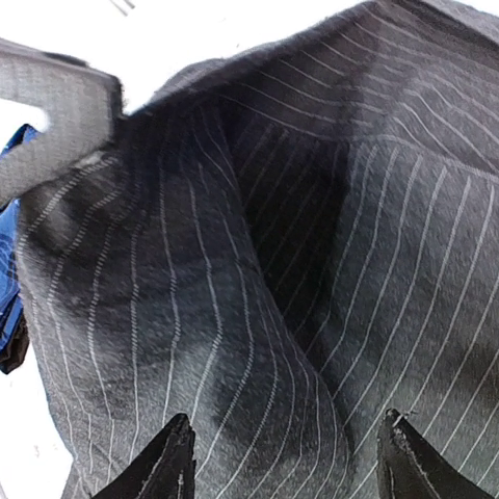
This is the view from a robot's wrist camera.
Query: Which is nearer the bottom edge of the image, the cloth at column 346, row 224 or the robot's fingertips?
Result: The robot's fingertips
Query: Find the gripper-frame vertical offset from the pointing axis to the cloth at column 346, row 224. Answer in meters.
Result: up: 0.027
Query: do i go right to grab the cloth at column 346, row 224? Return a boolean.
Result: True
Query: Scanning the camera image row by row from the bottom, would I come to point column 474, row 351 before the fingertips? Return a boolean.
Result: False
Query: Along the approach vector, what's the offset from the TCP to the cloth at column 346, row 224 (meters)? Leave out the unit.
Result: 0.092
